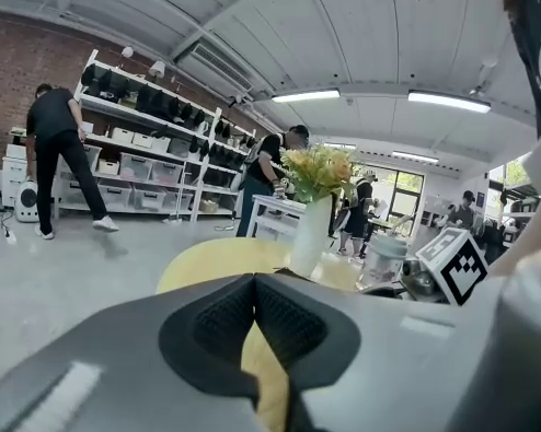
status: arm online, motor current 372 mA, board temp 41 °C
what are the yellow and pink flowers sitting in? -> a white vase
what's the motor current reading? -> 372 mA
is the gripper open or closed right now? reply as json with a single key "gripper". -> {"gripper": "closed"}
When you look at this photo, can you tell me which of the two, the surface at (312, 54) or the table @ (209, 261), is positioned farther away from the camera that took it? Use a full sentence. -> In this photo, of the surface at (312, 54) and the table @ (209, 261), the more distant one is the surface at (312, 54).
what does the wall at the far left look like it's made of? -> it looks like it's made of reddish-brown brick.
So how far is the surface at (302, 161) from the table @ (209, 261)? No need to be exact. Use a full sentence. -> As the crow flies, the surface at (302, 161) to the table @ (209, 261) is 1 foot.
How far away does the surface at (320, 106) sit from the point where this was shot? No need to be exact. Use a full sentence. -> The surface at (320, 106) sits 11 feet from the camera.
